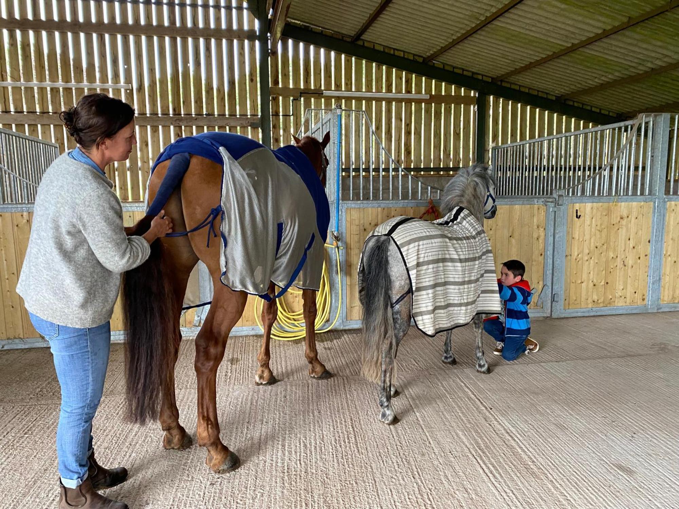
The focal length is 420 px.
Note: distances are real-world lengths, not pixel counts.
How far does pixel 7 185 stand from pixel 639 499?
4.81 m

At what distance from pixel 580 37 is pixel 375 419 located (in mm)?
6601

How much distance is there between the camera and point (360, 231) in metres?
3.53

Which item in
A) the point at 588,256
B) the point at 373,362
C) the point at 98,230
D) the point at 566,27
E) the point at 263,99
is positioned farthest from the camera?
the point at 263,99

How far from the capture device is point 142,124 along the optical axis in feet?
22.5

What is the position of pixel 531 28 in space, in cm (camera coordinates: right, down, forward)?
(284, -334, 617)

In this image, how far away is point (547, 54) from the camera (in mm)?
6934

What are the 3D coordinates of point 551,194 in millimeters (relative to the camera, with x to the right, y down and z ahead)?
(2155, -613, 4258)

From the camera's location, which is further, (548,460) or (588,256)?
(588,256)

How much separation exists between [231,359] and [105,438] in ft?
3.46

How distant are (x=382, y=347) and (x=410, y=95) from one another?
524 cm

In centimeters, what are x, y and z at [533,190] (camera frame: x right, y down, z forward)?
(264, -87, 569)

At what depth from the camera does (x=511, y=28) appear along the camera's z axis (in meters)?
6.29

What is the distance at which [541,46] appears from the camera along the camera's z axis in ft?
22.0

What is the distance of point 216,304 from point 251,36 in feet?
21.6

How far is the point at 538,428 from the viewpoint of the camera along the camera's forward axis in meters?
1.98

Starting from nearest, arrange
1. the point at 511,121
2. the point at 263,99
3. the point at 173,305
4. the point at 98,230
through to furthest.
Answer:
the point at 98,230
the point at 173,305
the point at 263,99
the point at 511,121

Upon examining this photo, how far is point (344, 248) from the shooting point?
3.50m

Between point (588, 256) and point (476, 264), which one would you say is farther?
point (588, 256)

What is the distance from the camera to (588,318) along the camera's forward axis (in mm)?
3863

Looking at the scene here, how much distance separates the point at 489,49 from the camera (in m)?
7.16

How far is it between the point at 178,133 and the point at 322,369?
588 centimetres

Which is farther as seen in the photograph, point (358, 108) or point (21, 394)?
point (358, 108)
